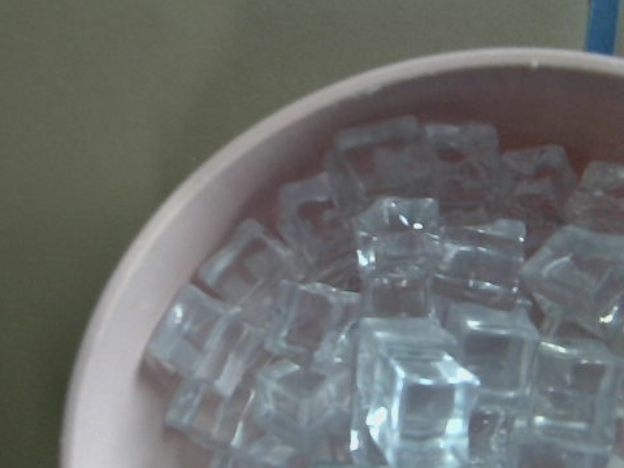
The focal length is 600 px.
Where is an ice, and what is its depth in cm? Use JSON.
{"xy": [614, 198], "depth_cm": 16.7}
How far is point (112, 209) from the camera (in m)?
0.23
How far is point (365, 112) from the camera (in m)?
0.14
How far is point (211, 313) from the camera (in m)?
0.17
